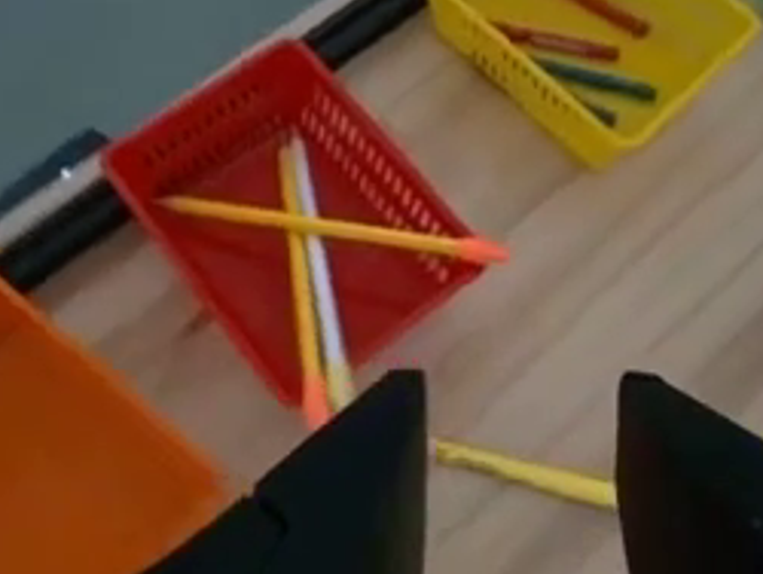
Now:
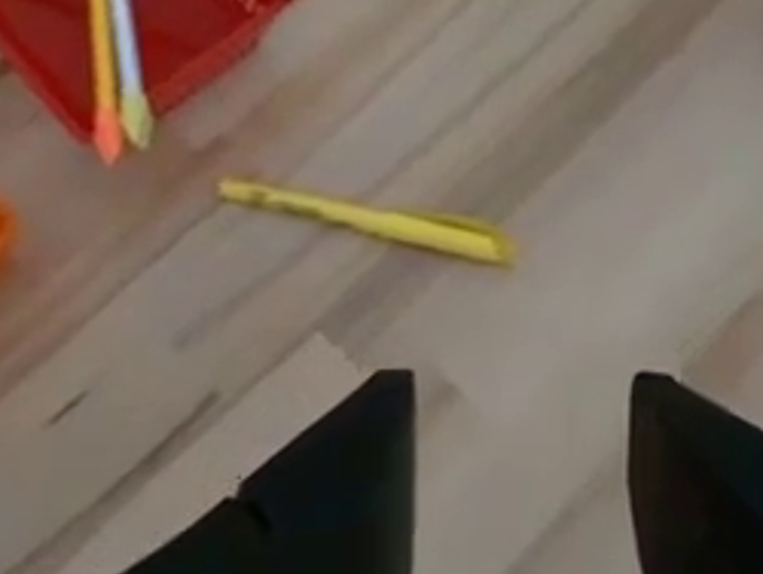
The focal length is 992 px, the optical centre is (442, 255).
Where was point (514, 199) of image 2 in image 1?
hidden
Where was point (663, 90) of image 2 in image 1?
out of view
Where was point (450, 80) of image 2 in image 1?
[618, 337]
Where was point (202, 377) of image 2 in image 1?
out of view
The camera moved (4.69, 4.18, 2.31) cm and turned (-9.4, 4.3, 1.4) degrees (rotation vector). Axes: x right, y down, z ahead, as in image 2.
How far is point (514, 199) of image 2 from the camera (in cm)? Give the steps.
In image 1: hidden, so can't triangulate
Depth by eye: about 47.1 cm
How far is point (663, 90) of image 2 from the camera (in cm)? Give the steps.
In image 1: out of view, so can't triangulate
Depth by eye: about 49.6 cm
